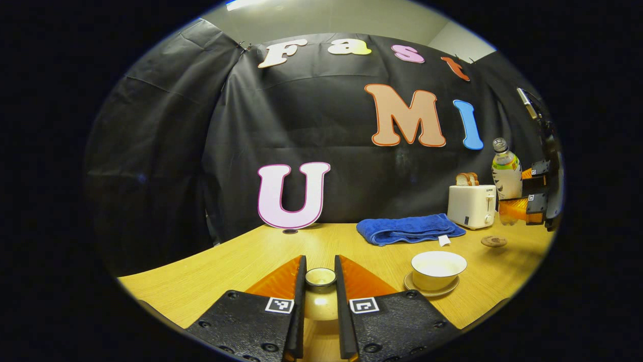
<question>Distance of the wooden table located at (225, 268) from the lens? Use a full sentence.</question>
<answer>The distance from the camera to the wooden table located at (225, 268) is 233 millimeters.</answer>
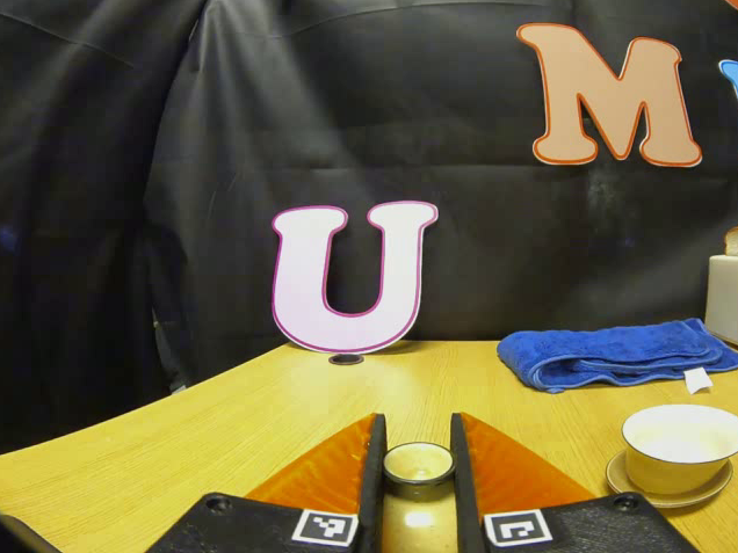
<question>Distance of the spot at (252, 377) from the lens? Use a full sentence.</question>
<answer>The distance from the camera to the spot at (252, 377) is 529 millimeters.</answer>
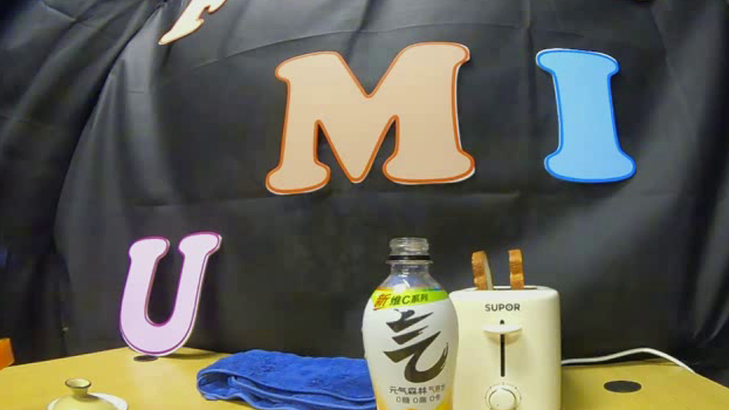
<question>Distance of the folded blue towel located at (282, 385) from the lens? Use a full sentence.</question>
<answer>The distance from the camera to the folded blue towel located at (282, 385) is 431 millimeters.</answer>
